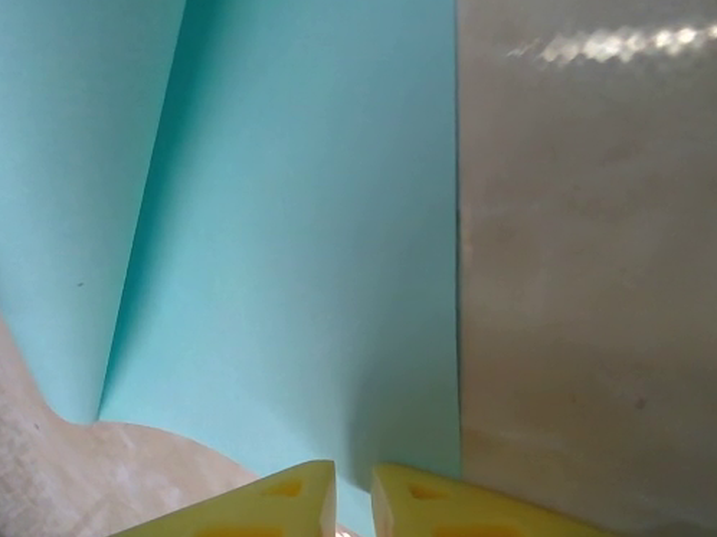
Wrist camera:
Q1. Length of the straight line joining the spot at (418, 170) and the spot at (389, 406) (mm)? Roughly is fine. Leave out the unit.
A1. 36

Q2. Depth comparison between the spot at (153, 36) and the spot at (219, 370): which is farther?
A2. spot at (219, 370)

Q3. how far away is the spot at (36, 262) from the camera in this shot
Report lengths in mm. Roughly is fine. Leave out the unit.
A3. 88

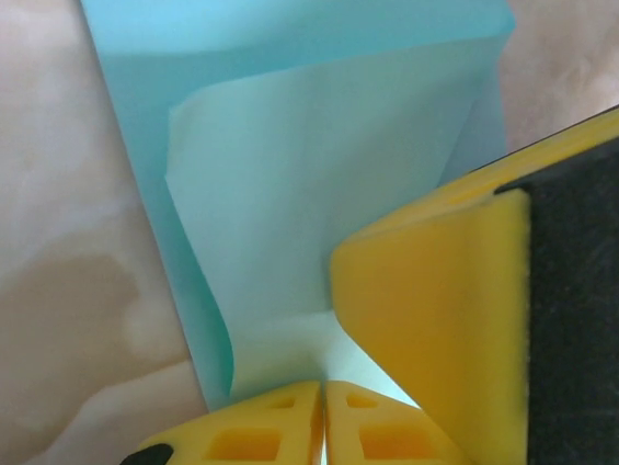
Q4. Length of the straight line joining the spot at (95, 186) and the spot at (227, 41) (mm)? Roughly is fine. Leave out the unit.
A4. 33

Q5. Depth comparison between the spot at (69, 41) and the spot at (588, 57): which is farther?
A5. spot at (588, 57)

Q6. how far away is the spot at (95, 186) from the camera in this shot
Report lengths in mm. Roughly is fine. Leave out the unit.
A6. 69

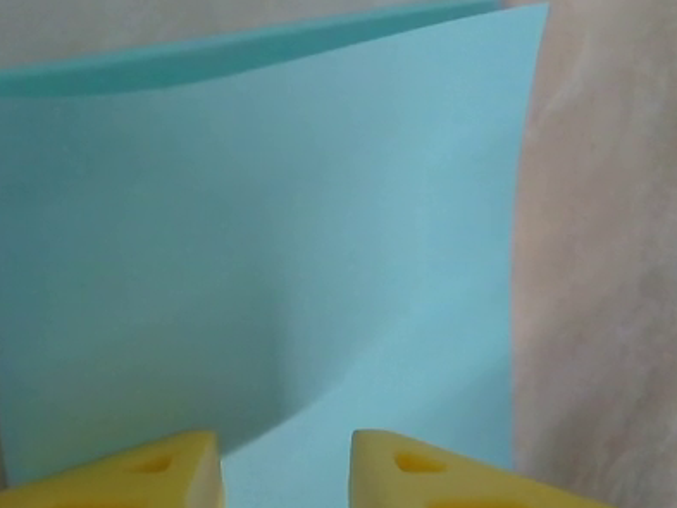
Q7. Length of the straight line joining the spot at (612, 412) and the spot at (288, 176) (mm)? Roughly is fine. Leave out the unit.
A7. 124

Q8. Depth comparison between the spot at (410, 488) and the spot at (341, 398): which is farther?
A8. spot at (341, 398)

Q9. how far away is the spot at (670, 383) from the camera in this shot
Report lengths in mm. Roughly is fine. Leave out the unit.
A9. 199

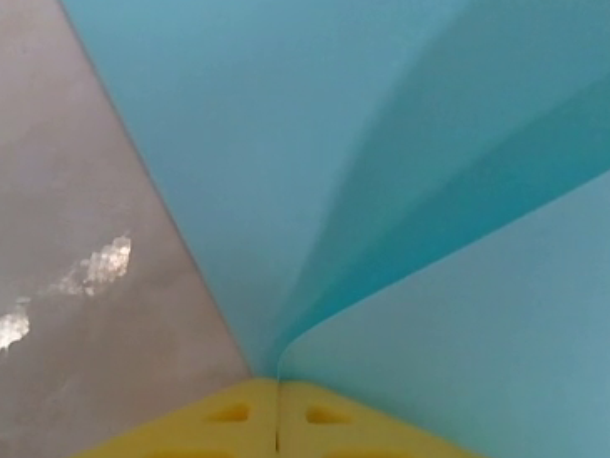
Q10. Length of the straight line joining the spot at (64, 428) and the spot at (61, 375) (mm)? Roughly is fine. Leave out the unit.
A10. 8

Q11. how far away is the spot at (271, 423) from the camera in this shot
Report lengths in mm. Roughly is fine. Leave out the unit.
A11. 79

